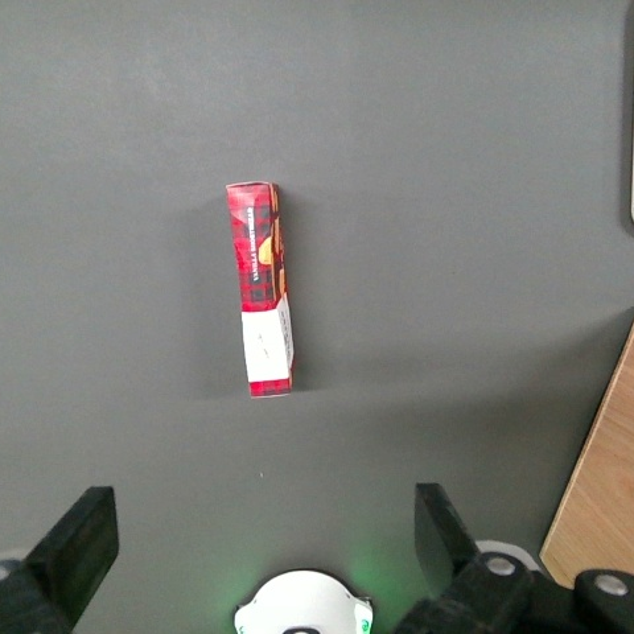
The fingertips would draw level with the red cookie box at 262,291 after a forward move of 34.0 centimetres.
